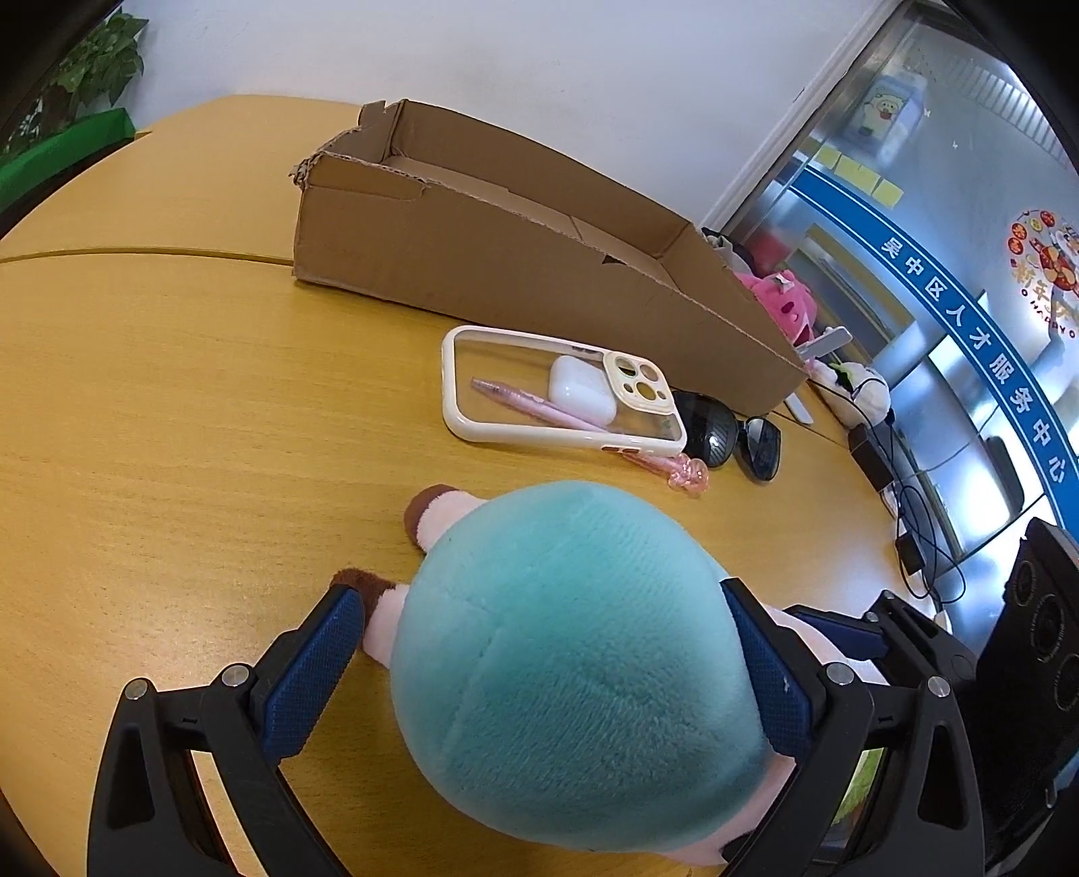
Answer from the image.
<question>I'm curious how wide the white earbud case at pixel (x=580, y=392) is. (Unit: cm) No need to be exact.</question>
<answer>4 cm</answer>
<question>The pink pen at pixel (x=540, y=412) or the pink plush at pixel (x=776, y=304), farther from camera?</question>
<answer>The pink plush</answer>
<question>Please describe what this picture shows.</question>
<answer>A black gripper with blue pads holds a plush toy above a wooden-topped table on which lie an open box, a phone case, a pen and a pair of sunglasses, with a glass partition bearing a blue band of Chinese text to the right.</answer>
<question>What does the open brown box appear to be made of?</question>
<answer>Corrugated cardboard</answer>
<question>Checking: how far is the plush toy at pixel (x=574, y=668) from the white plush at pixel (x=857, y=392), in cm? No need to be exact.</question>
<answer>79 cm</answer>
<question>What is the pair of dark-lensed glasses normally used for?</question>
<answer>Shielding the eyes from sunlight</answer>
